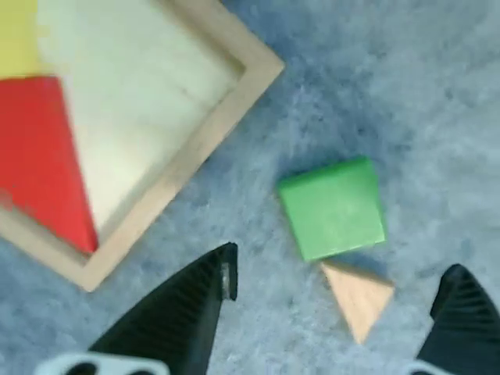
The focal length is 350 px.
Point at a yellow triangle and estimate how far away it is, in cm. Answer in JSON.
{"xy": [363, 294], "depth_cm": 14.8}
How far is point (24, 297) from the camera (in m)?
0.158
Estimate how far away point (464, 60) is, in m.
0.126
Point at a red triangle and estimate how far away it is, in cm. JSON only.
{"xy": [41, 177], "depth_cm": 13.0}
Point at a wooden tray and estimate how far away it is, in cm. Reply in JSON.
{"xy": [160, 76], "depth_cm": 12.5}
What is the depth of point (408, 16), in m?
0.122
